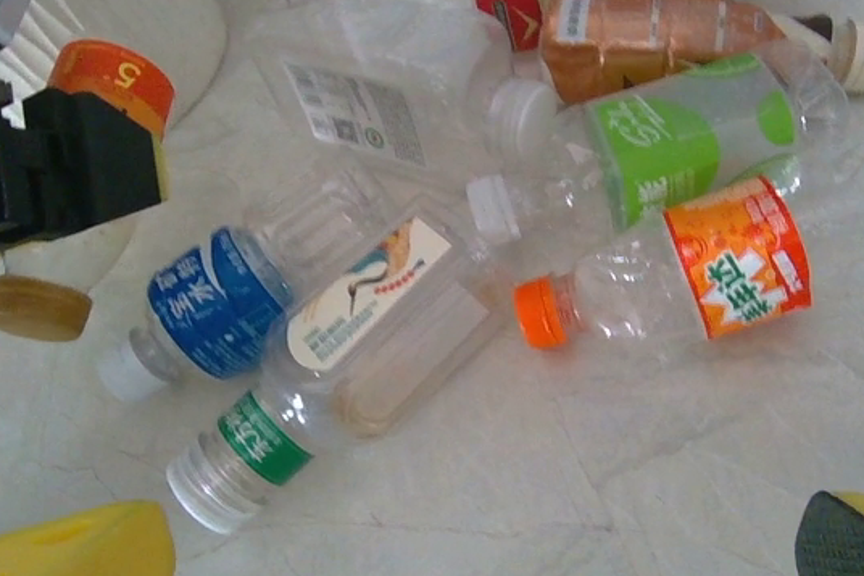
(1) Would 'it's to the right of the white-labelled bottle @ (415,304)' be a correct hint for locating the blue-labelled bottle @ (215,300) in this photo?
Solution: no
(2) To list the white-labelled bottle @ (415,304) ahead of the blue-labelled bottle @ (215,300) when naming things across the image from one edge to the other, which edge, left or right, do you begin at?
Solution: right
